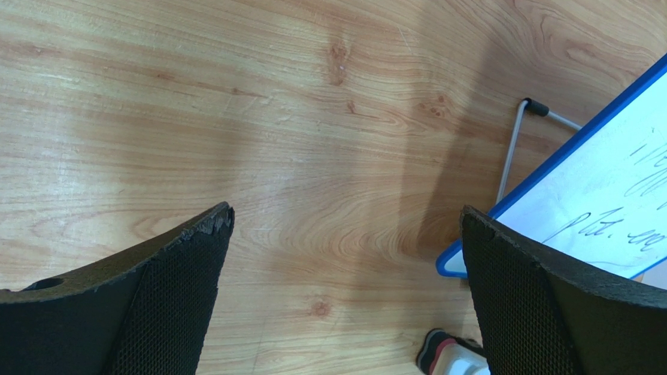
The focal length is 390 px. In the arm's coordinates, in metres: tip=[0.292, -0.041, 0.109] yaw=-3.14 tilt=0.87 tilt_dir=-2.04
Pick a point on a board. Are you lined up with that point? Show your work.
Board: at (618, 202)
Going straight down, the gripper lands at: (265, 175)
Offset right in the picture ≈ 0.232 m
Offset up in the picture ≈ -0.022 m
Picture right, in the arm's axes = (cos(yaw), sin(yaw)) = (cos(-3.14), sin(-3.14)) = (-1.000, -0.002)
Picture up, in the arm's axes = (-sin(yaw), cos(yaw)) = (0.002, -1.000)
Move = offset right · picture right + offset up · picture up = 0.232 · (-1.000, -0.002) + (-0.022) · (0.002, -1.000) = (-0.232, 0.022) m
Target = tip + move = (0.292, -0.041) + (-0.232, 0.022) = (0.060, -0.019) m
Length of the move = √((-0.232)² + 0.022²) = 0.233 m
Lined up (within 0.02 m)? 0.233 ≥ 0.02, so no
